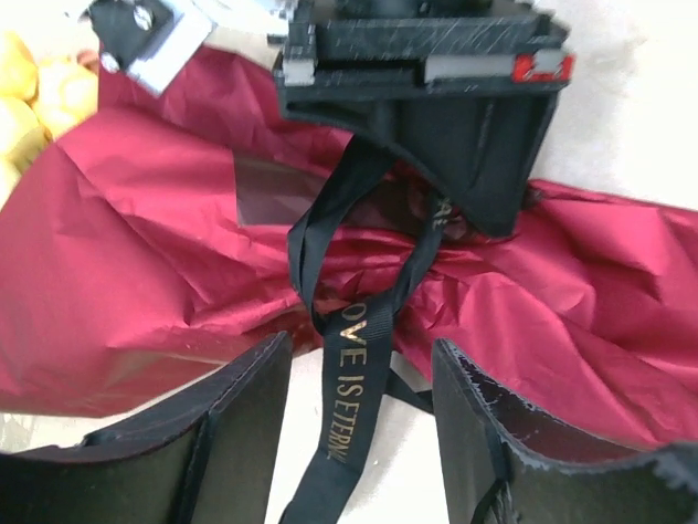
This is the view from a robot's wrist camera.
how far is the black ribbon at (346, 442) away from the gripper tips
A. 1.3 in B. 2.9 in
B
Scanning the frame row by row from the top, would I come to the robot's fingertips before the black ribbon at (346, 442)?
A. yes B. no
A
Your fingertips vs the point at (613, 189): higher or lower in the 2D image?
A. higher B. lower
B
